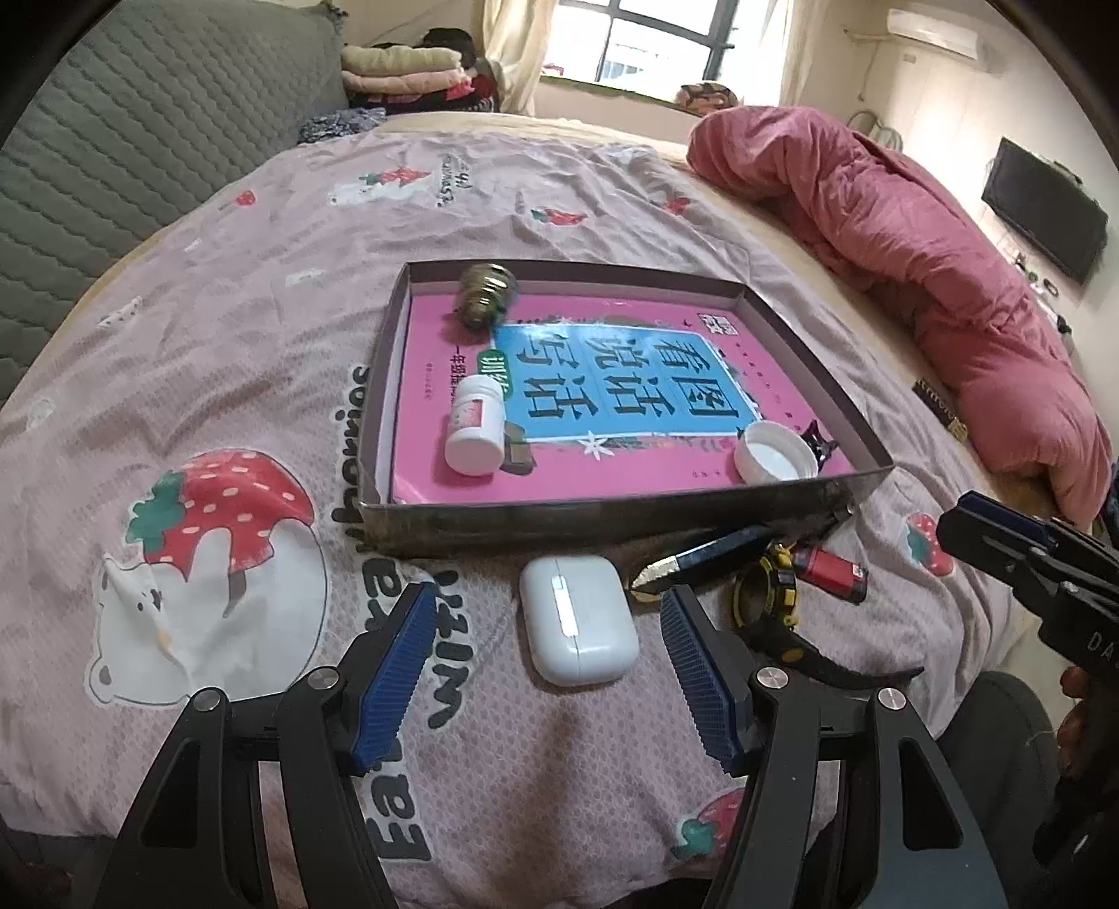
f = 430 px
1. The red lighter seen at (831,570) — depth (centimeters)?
20.5 centimeters, roughly.
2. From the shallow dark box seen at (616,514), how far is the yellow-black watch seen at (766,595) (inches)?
3.1 inches or so.
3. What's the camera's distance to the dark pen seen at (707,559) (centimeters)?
Close to 18.9 centimeters.
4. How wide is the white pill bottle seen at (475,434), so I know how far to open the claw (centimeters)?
Close to 2.6 centimeters.
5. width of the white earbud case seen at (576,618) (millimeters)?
Close to 43 millimeters.
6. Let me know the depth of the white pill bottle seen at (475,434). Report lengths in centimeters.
About 18.6 centimeters.
